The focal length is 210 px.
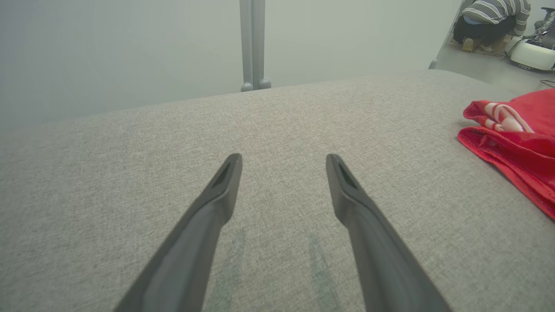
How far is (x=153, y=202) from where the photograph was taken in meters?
0.146

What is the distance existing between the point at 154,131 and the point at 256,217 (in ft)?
0.460

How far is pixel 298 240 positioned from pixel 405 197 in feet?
0.314

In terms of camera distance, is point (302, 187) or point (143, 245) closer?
point (143, 245)

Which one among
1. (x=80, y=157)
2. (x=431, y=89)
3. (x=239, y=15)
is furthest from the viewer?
(x=239, y=15)

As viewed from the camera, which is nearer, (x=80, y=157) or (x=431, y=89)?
(x=80, y=157)

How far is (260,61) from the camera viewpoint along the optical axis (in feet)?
1.848

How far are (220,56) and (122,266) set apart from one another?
485 mm

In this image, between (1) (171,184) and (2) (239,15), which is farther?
(2) (239,15)

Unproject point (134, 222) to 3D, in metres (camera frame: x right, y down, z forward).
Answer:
(-0.094, 0.047, 0.135)

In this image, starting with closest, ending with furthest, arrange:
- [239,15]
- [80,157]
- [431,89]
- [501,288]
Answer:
[501,288]
[80,157]
[431,89]
[239,15]

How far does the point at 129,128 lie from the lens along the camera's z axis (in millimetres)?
208

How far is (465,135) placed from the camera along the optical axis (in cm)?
23.7

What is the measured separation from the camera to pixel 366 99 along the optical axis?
29.3 centimetres

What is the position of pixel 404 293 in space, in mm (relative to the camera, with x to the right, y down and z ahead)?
(33, 37, 53)

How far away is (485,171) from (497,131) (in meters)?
0.047

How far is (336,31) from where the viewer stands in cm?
61.8

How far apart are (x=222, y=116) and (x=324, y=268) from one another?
0.177 m

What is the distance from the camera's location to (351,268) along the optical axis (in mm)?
125

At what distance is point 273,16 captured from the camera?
510 mm

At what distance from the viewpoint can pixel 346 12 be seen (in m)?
0.593

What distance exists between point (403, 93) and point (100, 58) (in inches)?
21.43

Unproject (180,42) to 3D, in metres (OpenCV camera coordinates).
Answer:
(-0.206, -0.226, 0.436)
